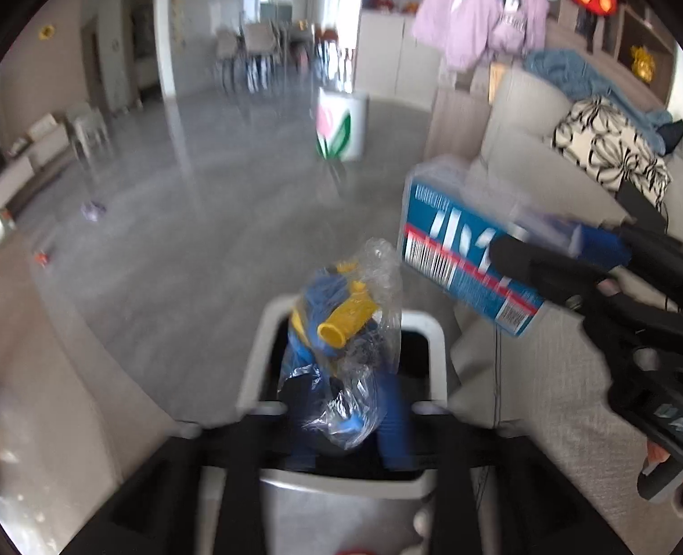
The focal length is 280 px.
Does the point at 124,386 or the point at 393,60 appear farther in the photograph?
the point at 393,60

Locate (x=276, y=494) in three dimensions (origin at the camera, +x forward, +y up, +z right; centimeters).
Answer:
(37.4, -38.6, -12.0)

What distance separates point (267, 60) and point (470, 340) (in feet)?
12.526

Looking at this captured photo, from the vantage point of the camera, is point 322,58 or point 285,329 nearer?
point 285,329

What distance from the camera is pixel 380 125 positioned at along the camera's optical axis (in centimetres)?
151.6

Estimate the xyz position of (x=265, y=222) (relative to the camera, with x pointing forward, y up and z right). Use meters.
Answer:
(0.834, 0.173, -0.237)

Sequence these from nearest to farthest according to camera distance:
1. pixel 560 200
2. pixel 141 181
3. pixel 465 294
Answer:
pixel 465 294 < pixel 560 200 < pixel 141 181

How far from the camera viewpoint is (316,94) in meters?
2.091

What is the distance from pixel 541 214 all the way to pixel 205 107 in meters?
2.693

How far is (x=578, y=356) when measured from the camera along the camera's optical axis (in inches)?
7.41

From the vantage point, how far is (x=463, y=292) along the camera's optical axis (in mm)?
115

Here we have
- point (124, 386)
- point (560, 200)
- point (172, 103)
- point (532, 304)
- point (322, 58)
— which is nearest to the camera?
point (532, 304)

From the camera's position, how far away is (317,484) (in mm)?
189

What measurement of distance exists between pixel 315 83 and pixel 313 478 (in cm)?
329.4

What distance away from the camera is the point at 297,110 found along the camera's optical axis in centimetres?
170.0

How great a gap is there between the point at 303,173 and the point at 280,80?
102.12 inches

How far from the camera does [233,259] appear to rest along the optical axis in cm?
72.6

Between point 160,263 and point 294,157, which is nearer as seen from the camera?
point 160,263

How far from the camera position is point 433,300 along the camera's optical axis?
2.196 feet

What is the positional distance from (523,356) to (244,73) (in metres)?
4.059

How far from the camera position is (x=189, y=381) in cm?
49.8

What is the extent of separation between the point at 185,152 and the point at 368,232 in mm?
1159

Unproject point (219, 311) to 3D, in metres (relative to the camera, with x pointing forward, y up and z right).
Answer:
(0.619, -0.080, -0.294)
